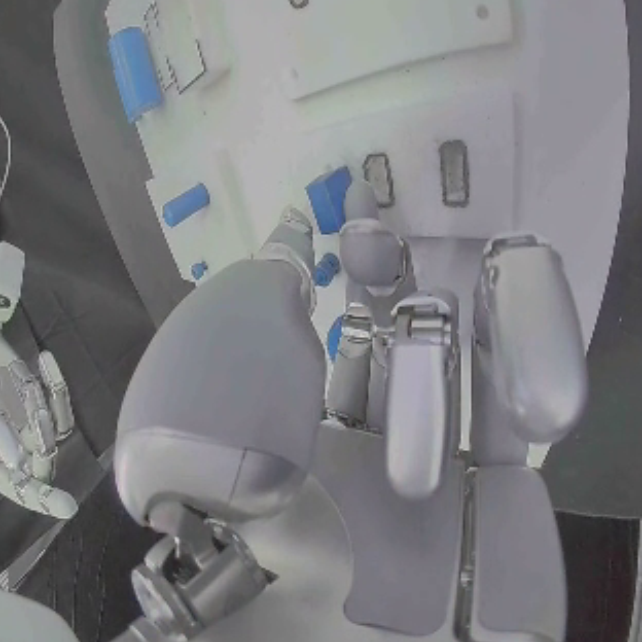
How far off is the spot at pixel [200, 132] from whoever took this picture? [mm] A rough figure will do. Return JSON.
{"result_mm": 190}
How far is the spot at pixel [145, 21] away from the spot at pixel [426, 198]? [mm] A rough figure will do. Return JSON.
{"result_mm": 254}
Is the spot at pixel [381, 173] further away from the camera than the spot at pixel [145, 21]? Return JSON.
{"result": false}
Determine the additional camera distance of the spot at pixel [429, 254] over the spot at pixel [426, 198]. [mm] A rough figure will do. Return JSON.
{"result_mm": 20}
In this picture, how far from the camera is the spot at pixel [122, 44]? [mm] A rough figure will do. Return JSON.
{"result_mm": 143}
